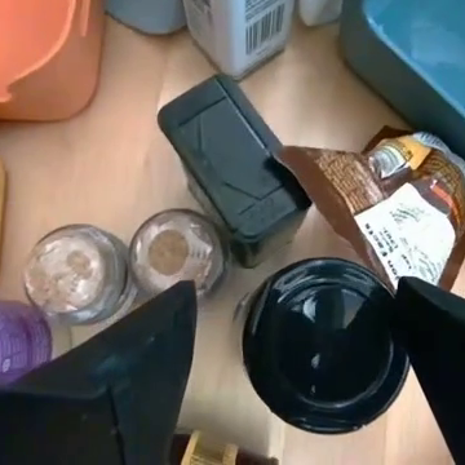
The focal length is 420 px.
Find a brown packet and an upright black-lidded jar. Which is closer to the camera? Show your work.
Brown packet: pixel (395, 206), depth ≈ 16.8 cm
Upright black-lidded jar: pixel (324, 342), depth ≈ 10.7 cm
Comparison: 10.7 < 16.8
Closer: upright black-lidded jar
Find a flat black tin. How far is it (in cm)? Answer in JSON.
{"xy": [233, 168], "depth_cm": 14.2}
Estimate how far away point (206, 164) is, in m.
0.142
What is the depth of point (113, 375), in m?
0.062
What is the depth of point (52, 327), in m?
0.195
